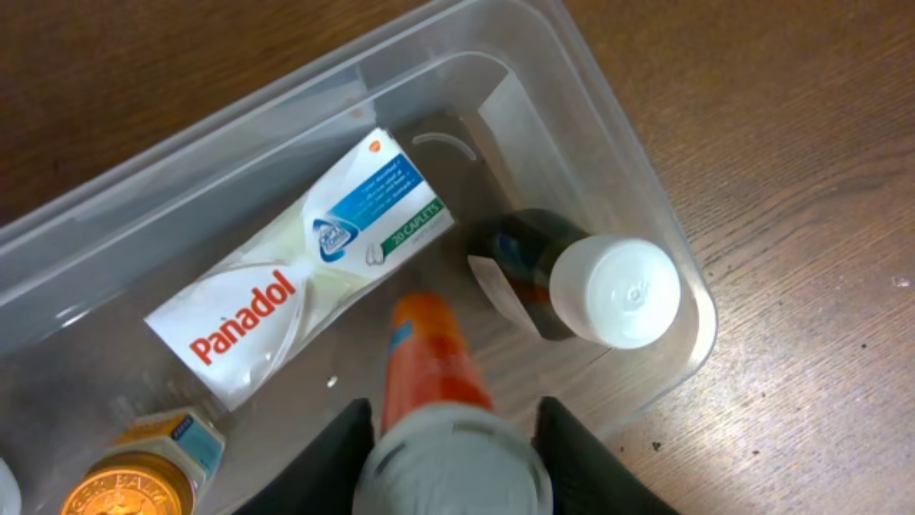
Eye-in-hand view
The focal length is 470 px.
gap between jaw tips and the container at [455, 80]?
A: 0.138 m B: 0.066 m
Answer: A: 0.138 m
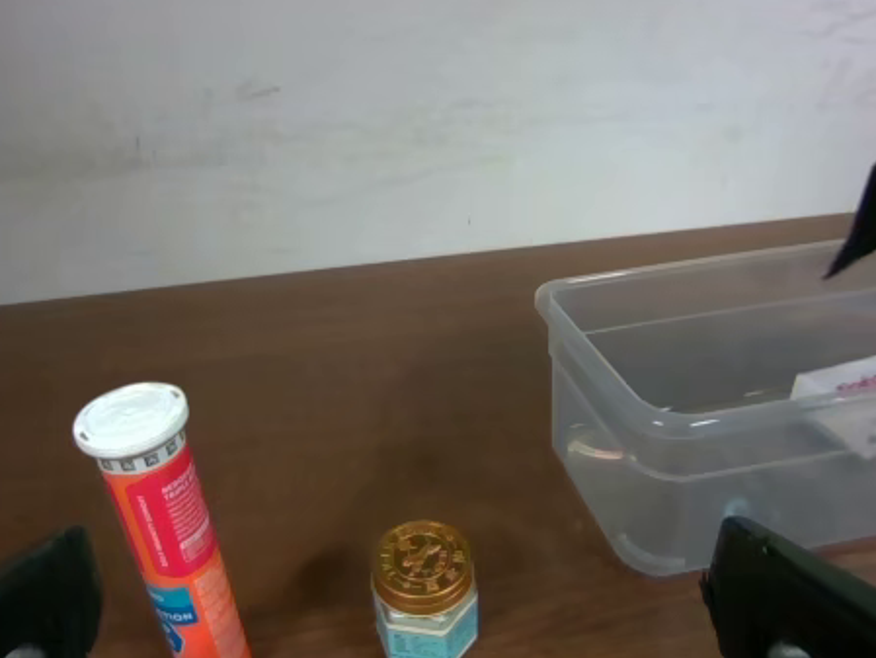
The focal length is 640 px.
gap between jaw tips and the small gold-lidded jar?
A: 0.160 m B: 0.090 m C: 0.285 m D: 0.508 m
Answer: A: 0.160 m
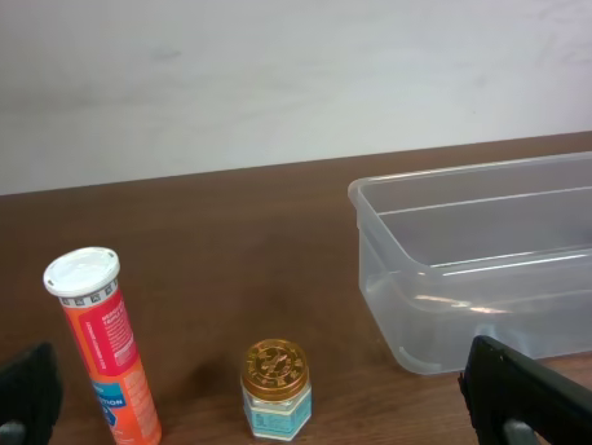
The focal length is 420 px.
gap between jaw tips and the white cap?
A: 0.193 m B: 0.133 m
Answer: B: 0.133 m
